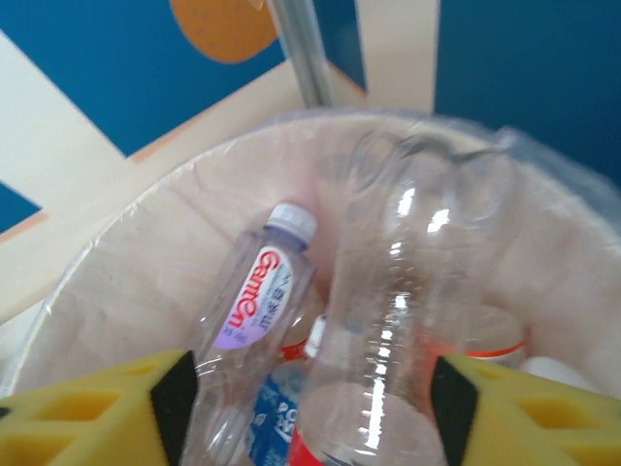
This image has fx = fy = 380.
For alignment with the bottle at (x=262, y=286), the direction of travel is left.
The bottle at (x=262, y=286) lies at roughly 7.4 in from the camera.
